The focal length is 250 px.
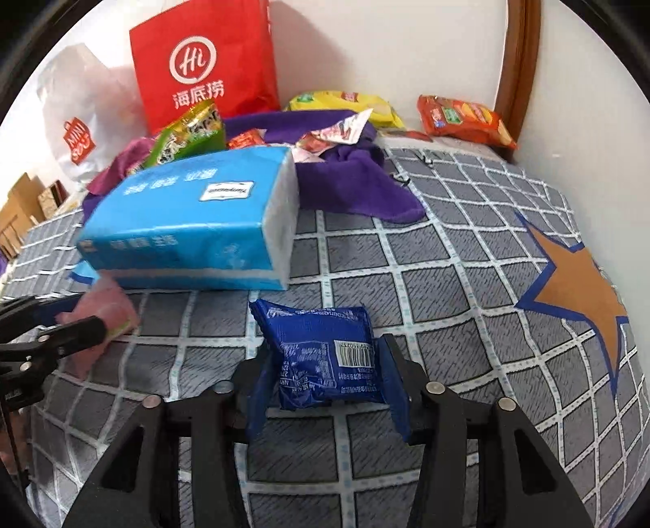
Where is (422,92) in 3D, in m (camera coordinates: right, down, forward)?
(0.182, -0.365, 0.372)

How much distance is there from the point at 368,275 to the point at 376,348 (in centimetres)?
5.2

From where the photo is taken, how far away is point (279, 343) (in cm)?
9.7

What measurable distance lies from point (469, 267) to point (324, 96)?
0.349 metres

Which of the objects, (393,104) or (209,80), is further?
(393,104)

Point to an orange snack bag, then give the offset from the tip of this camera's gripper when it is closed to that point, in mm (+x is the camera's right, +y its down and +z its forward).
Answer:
(463, 118), offset (234, -316, 201)

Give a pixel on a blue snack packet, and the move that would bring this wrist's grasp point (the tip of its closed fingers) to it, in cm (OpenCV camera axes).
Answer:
[325,358], offset (-0.3, -0.4, -3.3)

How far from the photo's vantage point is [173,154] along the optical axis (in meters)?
0.171

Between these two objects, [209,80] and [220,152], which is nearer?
[220,152]

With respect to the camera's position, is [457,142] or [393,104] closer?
[457,142]

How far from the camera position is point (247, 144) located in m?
0.238

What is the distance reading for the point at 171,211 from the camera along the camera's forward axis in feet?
0.353

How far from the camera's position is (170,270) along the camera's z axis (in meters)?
0.126

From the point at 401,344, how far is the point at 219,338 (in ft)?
0.320

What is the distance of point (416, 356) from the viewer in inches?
4.59

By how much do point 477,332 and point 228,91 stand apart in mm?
420

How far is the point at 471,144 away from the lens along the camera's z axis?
0.342m

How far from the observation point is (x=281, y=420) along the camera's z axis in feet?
0.322

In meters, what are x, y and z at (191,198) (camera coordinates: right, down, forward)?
(-0.072, -0.041, 0.111)
